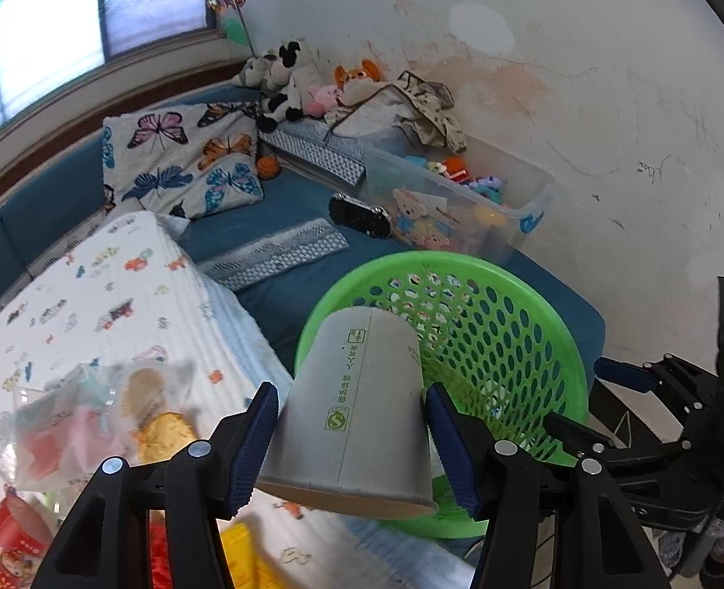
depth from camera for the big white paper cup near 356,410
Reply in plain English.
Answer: The distance from the camera to the big white paper cup near 356,410 is 0.099 meters.
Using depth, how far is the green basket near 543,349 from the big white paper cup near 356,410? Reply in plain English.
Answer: The distance from the green basket near 543,349 to the big white paper cup near 356,410 is 0.276 meters.
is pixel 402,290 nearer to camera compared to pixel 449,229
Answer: yes
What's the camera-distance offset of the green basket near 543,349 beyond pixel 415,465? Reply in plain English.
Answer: With pixel 415,465 set to zero depth, the green basket near 543,349 sits at 0.200 meters.
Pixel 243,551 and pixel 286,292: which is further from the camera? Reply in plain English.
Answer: In terms of distance to the camera, between pixel 243,551 and pixel 286,292 the larger belongs to pixel 286,292.
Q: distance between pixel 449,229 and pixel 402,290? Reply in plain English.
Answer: The vector from pixel 449,229 to pixel 402,290 has a length of 0.378 meters.
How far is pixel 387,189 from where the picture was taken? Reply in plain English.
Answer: From the lens, pixel 387,189 is about 0.735 meters away.
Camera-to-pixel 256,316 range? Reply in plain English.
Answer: In camera coordinates, pixel 256,316 has a depth of 0.647 meters.
